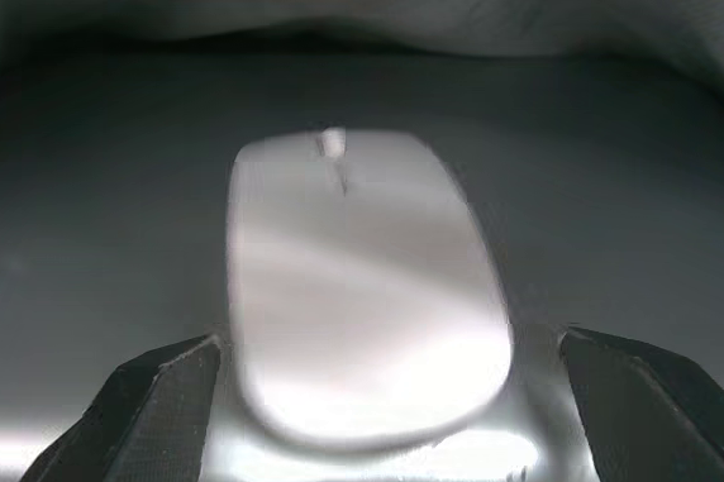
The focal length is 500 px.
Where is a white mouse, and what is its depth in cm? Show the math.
Pixel: (360, 284)
Edges: (229, 305), (492, 267)
Size in the image = sqrt((492 - 229)**2 + (305 - 267)**2) = 266 px
True size ~ 5.4 cm
Depth = focal length * true size / size in the image = 500 * 5.4 / 266 = 10.2 cm
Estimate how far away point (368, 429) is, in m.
0.087
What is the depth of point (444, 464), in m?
0.100
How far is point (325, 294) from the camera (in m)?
0.100
